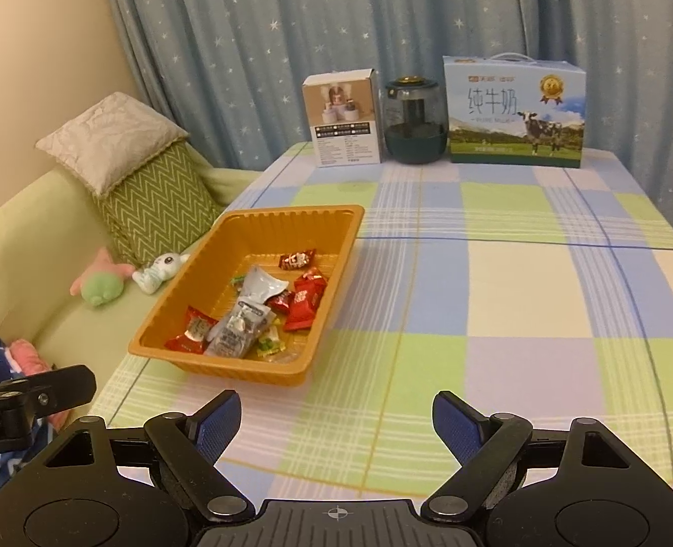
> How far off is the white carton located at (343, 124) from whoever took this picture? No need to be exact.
71 cm.
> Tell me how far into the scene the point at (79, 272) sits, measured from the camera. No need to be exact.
114 cm.
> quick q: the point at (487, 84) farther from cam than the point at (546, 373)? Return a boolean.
True
